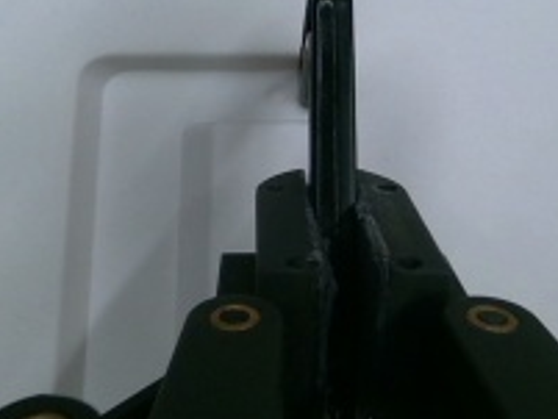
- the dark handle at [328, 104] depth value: 10 cm
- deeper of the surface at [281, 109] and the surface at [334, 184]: the surface at [281, 109]
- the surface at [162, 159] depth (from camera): 13 cm
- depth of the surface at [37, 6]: 13 cm
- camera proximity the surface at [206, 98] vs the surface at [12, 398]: the surface at [12, 398]
